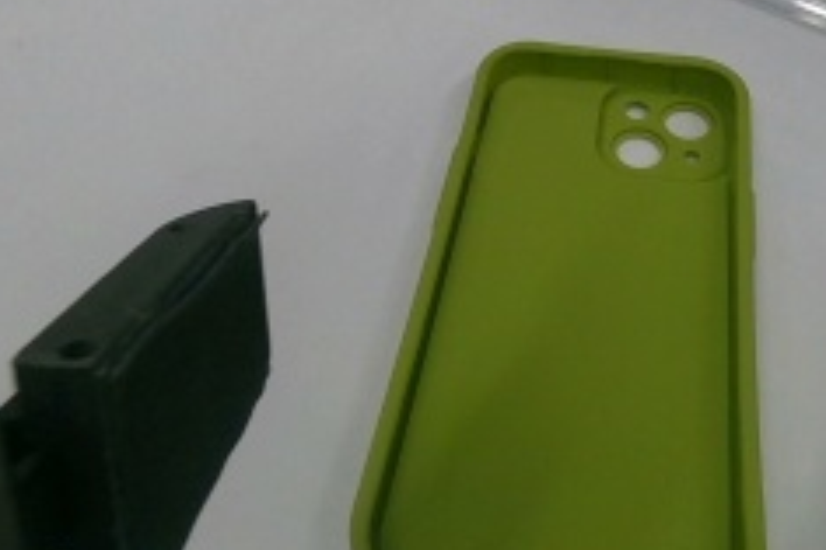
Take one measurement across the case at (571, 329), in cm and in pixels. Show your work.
Physical size ≈ 7.7 cm
Edges: (407, 329), (750, 329)
Size in pixels = 750 - 407 = 343 px
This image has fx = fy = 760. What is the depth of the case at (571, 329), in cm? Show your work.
Distance = focal length × physical size / size in pixels = 760 × 7.7 / 343 = 17.1 cm
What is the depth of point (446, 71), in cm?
23.5
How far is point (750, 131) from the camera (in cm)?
20.7
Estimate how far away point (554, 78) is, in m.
0.23
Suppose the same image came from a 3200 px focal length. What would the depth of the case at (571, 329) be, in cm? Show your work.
Distance = focal length × physical size / size in pixels = 3200 × 7.7 / 343 = 71.8 cm
